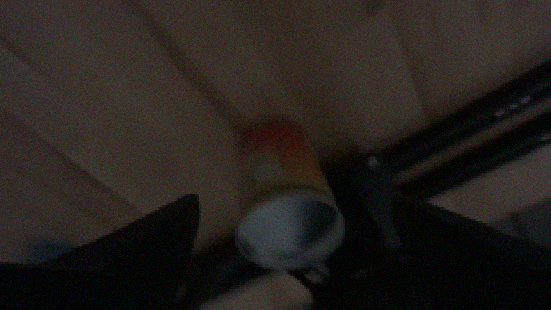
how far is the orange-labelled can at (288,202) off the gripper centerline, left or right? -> Left 0.3 centimetres
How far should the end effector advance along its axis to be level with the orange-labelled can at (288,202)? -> 3.9 centimetres
